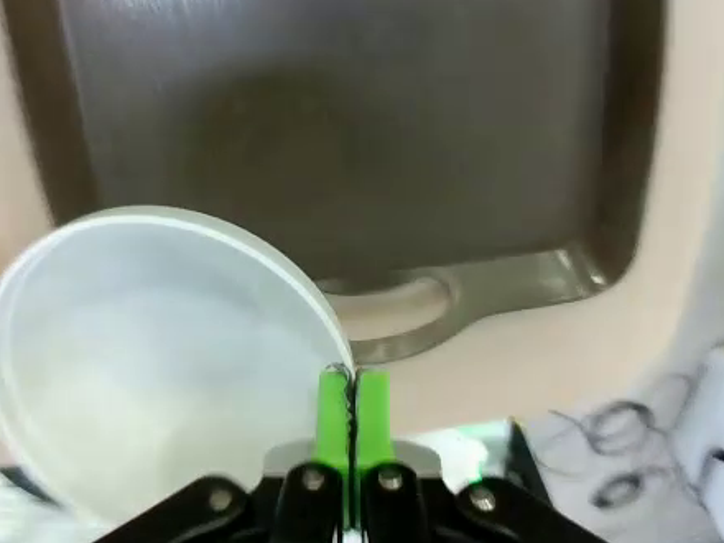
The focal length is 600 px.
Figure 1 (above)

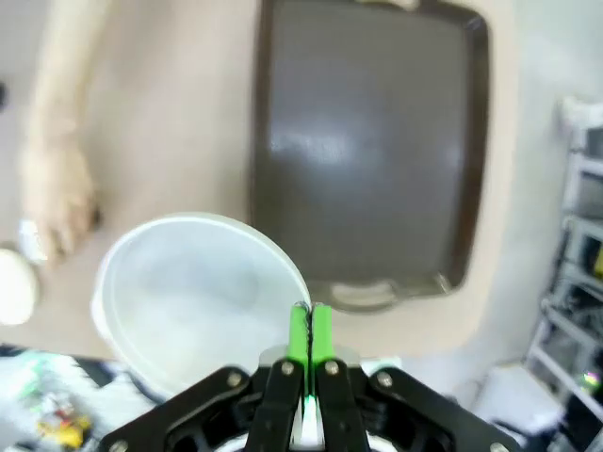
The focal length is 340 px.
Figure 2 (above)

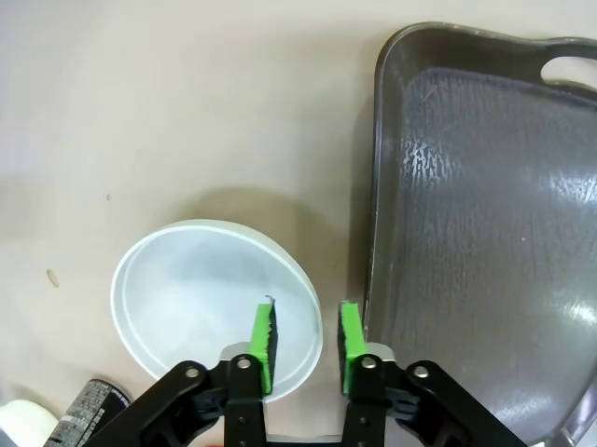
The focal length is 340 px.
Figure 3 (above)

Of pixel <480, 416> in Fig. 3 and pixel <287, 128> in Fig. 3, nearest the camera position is pixel <480, 416> in Fig. 3.
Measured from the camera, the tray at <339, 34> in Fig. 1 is 245 millimeters away.
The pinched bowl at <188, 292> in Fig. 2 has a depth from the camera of 174 millimeters.
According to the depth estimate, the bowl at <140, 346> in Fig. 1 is 172 millimeters from the camera.
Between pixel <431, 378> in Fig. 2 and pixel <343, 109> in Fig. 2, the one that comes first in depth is pixel <343, 109> in Fig. 2.
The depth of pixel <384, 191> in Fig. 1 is 290 millimeters.
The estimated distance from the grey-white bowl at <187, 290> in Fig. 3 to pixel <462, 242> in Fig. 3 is 174 millimeters.
